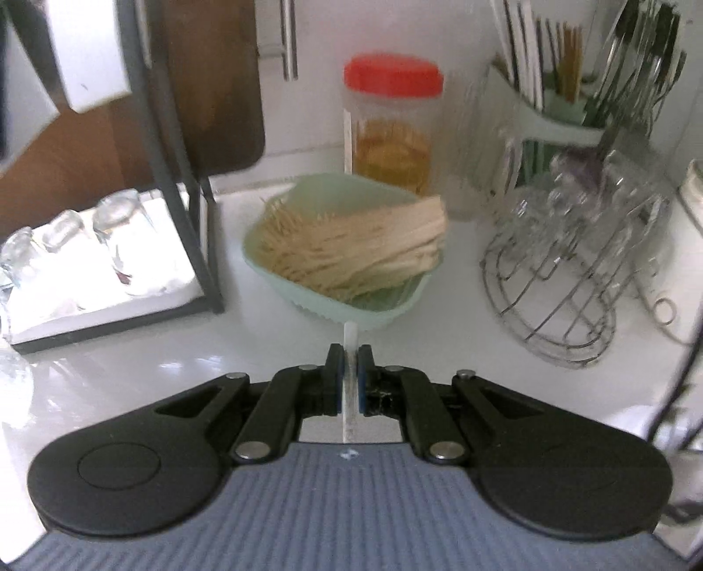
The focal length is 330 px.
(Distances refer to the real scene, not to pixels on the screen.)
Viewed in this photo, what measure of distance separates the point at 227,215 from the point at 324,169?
0.434 ft

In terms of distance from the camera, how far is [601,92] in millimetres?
309

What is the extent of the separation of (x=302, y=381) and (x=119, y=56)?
182 mm

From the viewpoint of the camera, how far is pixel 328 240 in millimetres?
245

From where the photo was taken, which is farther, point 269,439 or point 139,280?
point 139,280

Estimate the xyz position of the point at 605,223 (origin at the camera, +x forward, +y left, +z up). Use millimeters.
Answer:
(259, -261, 55)

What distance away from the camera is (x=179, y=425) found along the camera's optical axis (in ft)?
0.20

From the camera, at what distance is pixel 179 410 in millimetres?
72

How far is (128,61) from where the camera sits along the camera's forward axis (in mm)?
108

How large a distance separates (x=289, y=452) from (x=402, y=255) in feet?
0.60

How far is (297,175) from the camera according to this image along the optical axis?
1.285 feet

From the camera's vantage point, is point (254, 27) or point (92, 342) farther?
point (92, 342)

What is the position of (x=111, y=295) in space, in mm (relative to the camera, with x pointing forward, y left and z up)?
(250, 225, -17)

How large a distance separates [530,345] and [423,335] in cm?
10.4

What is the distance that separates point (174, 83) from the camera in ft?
0.67

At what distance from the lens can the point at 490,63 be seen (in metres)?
0.30

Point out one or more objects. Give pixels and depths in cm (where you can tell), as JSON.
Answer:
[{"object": "red-lidded jar", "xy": [393, 128], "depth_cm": 27.2}, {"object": "thin white stick", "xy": [350, 330]}]

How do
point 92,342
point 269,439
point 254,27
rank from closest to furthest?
point 269,439, point 254,27, point 92,342
